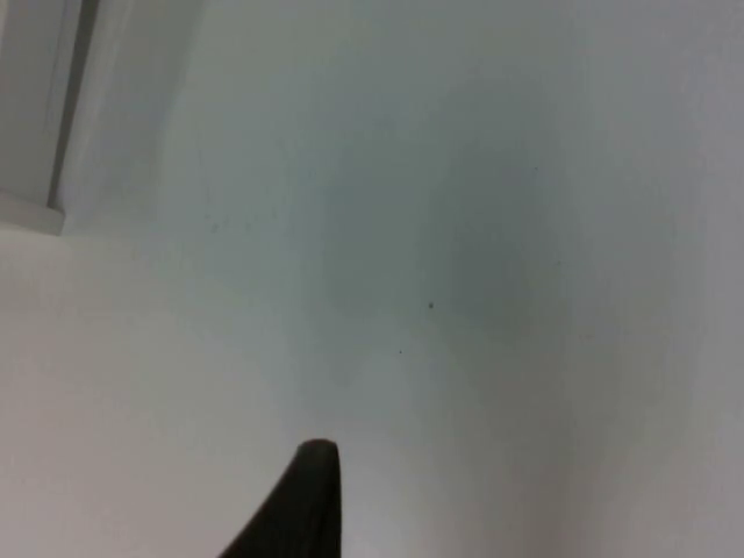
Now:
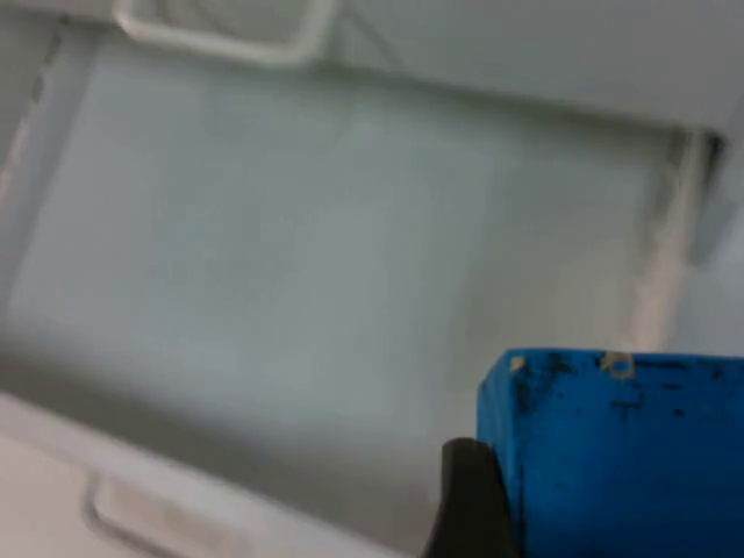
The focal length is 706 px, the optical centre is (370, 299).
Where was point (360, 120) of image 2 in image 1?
out of view
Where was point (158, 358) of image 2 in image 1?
out of view
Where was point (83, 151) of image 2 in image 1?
out of view
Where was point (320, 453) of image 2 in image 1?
out of view
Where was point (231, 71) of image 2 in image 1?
out of view
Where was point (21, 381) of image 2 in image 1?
out of view
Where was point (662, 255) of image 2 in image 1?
out of view
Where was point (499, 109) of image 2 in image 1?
out of view
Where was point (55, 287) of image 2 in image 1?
out of view
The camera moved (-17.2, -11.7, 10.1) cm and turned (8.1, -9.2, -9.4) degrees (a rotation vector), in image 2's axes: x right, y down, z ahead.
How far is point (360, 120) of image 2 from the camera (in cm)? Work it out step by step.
In image 1: out of view, so can't triangulate
Depth ≈ 33.4 cm
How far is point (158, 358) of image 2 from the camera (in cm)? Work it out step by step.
In image 1: out of view, so can't triangulate
Depth ≈ 34.1 cm
